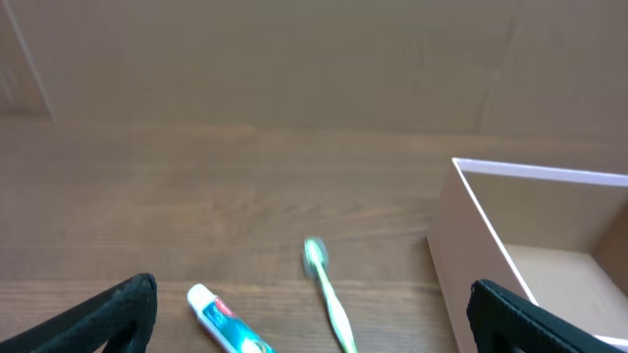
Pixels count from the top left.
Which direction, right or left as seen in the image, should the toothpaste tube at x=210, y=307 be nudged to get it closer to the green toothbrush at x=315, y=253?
Right
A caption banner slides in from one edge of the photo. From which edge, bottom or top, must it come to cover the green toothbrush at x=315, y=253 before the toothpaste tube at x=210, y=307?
Top
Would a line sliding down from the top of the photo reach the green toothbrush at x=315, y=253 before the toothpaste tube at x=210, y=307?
Yes
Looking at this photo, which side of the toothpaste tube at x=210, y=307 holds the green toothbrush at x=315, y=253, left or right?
Right
